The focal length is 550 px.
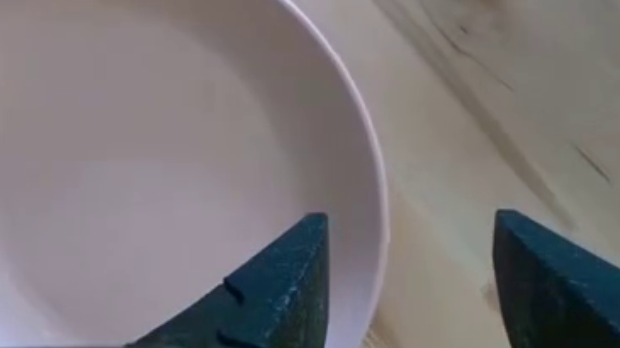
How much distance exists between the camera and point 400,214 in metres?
0.209

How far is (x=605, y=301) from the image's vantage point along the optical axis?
67mm

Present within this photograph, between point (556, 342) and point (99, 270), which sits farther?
point (99, 270)

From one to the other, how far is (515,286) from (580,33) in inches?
4.97

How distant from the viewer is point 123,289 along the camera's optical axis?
239 millimetres

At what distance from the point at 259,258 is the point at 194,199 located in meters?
0.145

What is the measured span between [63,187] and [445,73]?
0.529 feet

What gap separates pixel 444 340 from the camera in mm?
214

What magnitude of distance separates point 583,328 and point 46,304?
0.767ft

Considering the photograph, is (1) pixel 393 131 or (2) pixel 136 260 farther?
(2) pixel 136 260

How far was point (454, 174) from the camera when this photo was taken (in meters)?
0.200

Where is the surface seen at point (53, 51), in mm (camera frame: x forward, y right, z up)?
(224, -101, 49)

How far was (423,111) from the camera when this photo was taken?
0.198 meters

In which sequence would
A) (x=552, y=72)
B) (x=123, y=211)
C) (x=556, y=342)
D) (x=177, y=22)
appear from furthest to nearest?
(x=123, y=211)
(x=177, y=22)
(x=552, y=72)
(x=556, y=342)

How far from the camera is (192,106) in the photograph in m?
0.216

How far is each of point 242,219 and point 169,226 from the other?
3.1 cm

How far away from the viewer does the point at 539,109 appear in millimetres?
188

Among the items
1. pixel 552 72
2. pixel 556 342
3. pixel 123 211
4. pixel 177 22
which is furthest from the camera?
pixel 123 211

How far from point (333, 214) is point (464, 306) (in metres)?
0.062

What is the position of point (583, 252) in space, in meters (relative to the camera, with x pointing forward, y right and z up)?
(0.083, 0.043, -0.012)

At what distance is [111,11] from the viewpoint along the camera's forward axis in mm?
216

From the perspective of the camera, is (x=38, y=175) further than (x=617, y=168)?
Yes

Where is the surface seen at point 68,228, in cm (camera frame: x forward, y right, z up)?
(24.0, -9.9, -2.2)
